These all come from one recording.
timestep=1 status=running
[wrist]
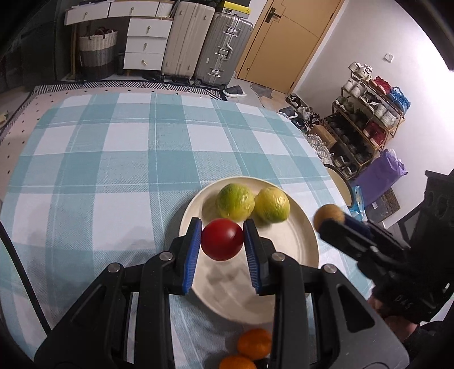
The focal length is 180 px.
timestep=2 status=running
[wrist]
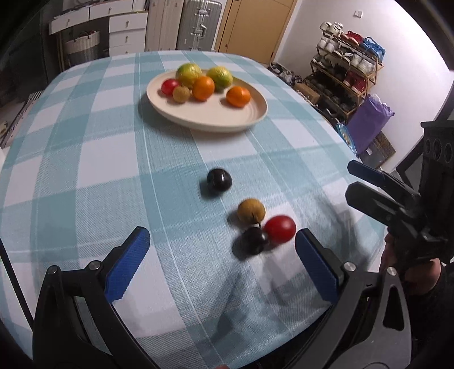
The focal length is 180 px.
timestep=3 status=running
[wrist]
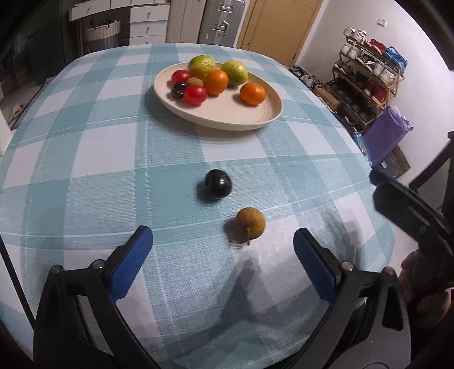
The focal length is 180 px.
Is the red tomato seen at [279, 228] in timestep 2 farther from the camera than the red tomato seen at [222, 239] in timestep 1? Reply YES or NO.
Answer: YES
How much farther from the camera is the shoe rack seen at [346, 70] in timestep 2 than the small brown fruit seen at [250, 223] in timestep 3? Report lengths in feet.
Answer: 3.7
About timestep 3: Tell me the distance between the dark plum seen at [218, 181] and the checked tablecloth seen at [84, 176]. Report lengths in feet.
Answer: 0.5
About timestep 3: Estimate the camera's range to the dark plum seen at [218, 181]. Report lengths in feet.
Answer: 0.6
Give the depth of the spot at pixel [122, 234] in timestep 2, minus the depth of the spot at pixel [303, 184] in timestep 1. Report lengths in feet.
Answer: -0.8
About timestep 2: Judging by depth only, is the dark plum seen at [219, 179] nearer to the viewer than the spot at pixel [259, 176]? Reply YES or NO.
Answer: YES
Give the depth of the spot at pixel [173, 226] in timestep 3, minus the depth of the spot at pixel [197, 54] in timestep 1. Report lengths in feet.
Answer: -4.0
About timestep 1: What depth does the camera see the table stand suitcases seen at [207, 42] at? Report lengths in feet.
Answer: 4.2
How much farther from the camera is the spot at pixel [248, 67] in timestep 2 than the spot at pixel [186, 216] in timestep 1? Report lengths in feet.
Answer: 1.1
